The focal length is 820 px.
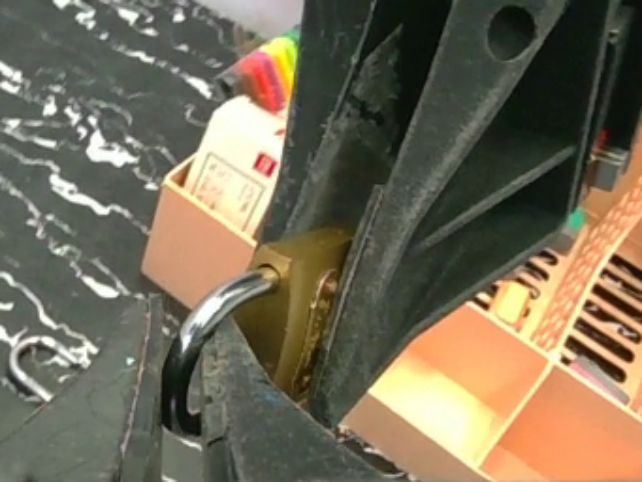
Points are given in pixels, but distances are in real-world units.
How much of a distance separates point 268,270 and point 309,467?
0.241 feet

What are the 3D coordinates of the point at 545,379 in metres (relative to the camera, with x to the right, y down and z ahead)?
(0.127, 0.080, 0.496)

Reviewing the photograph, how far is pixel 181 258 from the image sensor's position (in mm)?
515

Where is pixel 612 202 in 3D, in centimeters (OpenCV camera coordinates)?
(23.0, -3.1, 69.5)

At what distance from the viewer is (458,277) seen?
0.593ft

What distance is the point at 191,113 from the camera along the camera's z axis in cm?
66.9

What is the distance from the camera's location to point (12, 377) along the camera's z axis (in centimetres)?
45.9

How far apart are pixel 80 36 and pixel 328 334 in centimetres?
60.3

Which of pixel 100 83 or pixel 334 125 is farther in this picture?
pixel 100 83

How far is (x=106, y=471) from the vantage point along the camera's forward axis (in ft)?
0.237

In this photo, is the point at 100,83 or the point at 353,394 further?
the point at 100,83

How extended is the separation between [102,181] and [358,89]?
455 mm

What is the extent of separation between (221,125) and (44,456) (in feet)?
1.355

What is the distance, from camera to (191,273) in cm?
51.8

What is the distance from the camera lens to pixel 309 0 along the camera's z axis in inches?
6.46

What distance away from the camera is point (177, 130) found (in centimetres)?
64.9

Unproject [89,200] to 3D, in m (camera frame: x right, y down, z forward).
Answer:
(-0.167, -0.029, 0.570)

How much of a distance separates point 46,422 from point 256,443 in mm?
24

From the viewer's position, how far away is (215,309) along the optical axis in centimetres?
13.7

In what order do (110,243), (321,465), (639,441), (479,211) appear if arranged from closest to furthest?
(321,465) < (479,211) < (639,441) < (110,243)

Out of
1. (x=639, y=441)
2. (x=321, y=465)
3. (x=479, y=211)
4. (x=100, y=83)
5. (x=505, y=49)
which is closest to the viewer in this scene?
(x=321, y=465)

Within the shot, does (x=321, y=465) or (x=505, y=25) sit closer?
(x=321, y=465)

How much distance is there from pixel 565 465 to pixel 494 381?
0.217ft
